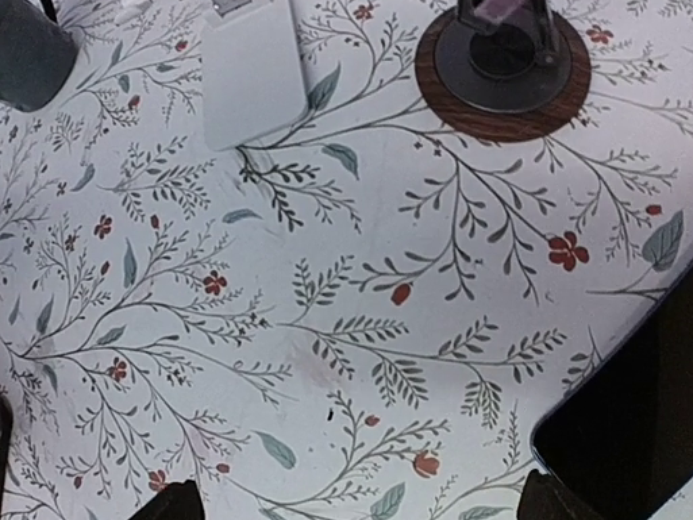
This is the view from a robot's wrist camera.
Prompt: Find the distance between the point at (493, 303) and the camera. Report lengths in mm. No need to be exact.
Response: 198 millimetres

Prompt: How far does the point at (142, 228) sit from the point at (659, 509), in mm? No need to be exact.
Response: 321 millimetres

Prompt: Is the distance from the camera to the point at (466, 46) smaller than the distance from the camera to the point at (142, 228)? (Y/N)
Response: Y

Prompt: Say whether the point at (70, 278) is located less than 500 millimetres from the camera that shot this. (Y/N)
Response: Y

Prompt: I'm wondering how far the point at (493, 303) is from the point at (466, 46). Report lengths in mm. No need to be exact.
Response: 131 millimetres

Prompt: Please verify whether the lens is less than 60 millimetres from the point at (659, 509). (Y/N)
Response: N

